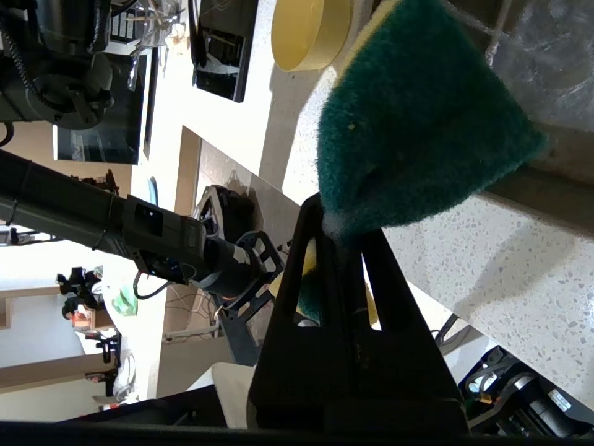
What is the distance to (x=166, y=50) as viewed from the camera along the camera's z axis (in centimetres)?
115.1

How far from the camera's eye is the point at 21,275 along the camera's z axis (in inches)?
115.74

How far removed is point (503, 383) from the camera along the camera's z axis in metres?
0.946

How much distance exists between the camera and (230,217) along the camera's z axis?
96.89 inches

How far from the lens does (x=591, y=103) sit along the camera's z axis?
1.398 ft

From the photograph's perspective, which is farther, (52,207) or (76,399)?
(76,399)

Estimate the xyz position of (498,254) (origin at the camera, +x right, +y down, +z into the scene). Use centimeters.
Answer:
(15.4, 2.4, 29.9)

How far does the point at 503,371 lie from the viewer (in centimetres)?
95.0

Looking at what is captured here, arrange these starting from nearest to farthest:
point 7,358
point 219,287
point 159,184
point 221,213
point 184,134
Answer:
point 219,287
point 184,134
point 159,184
point 221,213
point 7,358

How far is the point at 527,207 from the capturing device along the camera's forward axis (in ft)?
0.935

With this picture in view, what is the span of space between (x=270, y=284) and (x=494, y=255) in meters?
0.398

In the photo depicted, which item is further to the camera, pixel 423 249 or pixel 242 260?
pixel 242 260

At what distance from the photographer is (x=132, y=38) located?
112.7cm

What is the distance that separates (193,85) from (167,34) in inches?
9.60

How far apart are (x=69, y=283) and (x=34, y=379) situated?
1.647 metres

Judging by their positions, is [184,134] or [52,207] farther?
[184,134]

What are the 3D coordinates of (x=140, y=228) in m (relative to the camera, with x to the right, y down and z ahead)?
(-0.207, 0.007, 0.523)

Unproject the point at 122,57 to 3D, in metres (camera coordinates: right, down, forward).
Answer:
(-0.516, -0.486, 1.164)

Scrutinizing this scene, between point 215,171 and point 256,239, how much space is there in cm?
259.2

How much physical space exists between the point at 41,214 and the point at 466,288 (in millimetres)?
468

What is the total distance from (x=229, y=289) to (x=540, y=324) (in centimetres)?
45.5

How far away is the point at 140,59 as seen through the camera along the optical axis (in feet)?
3.892

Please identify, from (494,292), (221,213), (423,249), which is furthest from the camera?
(221,213)
